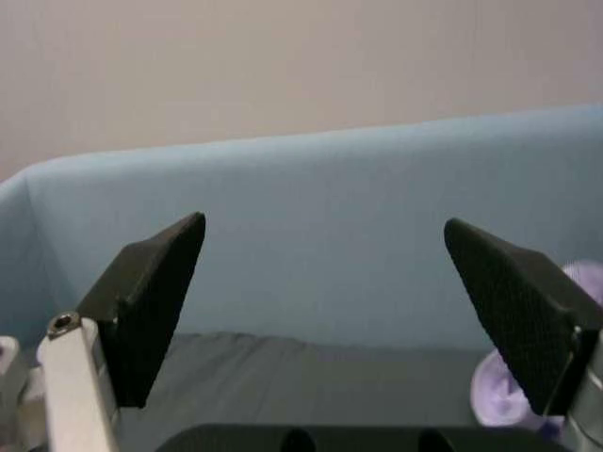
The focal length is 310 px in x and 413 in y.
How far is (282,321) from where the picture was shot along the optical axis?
805mm

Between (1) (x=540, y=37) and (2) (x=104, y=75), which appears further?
(2) (x=104, y=75)

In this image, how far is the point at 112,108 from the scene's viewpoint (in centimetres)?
84.7

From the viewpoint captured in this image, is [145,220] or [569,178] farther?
[145,220]

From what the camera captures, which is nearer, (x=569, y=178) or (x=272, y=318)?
(x=569, y=178)

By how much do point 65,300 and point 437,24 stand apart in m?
1.174

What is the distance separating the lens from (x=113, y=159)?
2.698 feet

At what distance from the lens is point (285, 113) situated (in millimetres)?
739

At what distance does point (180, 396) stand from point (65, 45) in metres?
0.780

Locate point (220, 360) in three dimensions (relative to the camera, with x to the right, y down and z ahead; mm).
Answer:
(-193, 241, 739)

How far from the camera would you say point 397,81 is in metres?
0.670

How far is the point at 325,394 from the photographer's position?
62.0 centimetres

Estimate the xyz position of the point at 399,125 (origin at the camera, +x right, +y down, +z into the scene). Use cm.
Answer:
(21.5, -16.5, 65.7)

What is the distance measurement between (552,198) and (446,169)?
8.02 inches

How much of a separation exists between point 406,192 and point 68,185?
0.907m

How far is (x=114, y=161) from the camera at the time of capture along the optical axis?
81.9 centimetres

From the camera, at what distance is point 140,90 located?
0.813 meters

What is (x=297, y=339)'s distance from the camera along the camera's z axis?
31.64 inches

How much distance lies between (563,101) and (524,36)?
128 millimetres

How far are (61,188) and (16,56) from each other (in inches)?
12.74

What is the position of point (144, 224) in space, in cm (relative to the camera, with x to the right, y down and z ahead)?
(-43.1, -0.7, 84.4)
